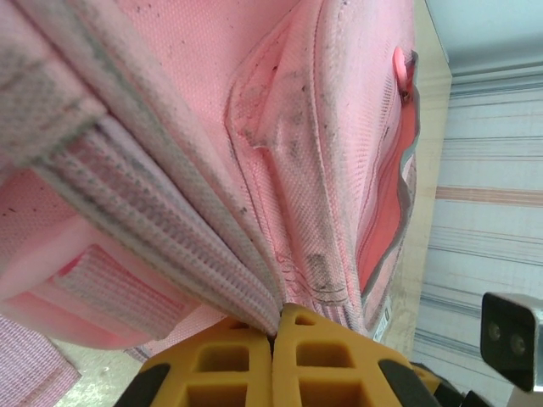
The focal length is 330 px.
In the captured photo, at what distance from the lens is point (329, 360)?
73 mm

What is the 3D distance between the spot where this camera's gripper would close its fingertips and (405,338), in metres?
0.566

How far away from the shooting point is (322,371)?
61mm

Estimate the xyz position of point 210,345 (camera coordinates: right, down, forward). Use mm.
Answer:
(-12, 31, 71)

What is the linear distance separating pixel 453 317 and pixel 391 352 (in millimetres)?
691

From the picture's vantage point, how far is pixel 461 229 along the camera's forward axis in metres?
0.659

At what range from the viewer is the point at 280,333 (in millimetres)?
74

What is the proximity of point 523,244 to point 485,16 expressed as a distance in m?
0.425

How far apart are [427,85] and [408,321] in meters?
0.400

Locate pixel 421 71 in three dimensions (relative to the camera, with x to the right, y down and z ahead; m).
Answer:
(0.233, -0.197, 0.498)

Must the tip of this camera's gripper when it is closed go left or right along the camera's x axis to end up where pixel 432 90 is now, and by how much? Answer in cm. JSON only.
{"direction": "right", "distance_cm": 27.8}

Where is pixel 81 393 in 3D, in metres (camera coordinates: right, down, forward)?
(-0.086, 0.088, 0.150)

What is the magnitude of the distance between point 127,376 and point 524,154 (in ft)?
2.430

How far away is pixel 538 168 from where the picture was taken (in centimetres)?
60.3

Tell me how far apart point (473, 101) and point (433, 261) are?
348 mm

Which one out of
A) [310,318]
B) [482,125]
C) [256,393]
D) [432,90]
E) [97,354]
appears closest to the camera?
[256,393]

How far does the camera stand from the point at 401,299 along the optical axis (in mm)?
526

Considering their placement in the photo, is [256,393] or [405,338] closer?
[256,393]

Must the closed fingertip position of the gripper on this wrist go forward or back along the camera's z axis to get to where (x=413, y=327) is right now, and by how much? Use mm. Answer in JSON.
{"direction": "forward", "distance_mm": 507}

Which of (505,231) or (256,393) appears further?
(505,231)

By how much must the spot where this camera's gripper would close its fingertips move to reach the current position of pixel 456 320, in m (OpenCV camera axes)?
(0.363, 0.196, 0.540)

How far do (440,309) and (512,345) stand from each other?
0.545 m

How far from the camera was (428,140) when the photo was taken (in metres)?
0.566

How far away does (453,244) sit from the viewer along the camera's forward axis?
2.172ft

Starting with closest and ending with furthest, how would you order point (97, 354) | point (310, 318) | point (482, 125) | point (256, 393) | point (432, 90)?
point (256, 393), point (310, 318), point (97, 354), point (432, 90), point (482, 125)

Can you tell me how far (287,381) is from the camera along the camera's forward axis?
0.058 metres
